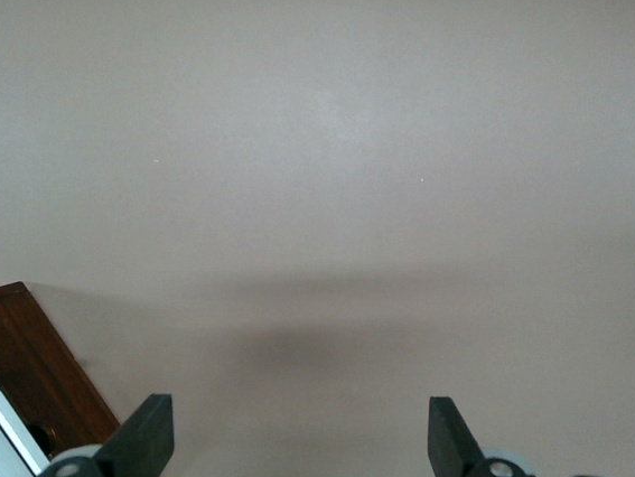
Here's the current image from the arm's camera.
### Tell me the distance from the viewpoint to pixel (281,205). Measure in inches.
~21.7 inches

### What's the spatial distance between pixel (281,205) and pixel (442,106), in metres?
~0.231 metres

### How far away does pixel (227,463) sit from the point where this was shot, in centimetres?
~61.0 centimetres

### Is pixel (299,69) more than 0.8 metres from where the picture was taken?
No

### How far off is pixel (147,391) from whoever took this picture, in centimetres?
~59.8 centimetres

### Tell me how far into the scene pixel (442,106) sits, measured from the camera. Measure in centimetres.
~52.3 centimetres

